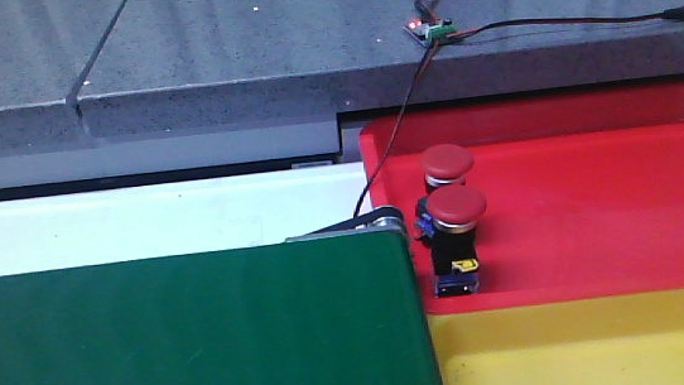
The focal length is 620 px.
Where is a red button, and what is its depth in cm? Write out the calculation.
Pixel: (454, 203)
Opposite edges: (427, 204), (486, 204)
Apparent size = 486 - 427 = 59 px
Actual size ≈ 3.7 cm
Distance from the camera = focal length * actual size / apparent size = 620 * 3.7 / 59 = 38.9 cm
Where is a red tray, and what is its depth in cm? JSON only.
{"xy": [601, 181], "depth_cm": 52.6}
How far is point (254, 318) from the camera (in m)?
0.356
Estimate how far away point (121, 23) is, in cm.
65.3
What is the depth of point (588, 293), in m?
0.393
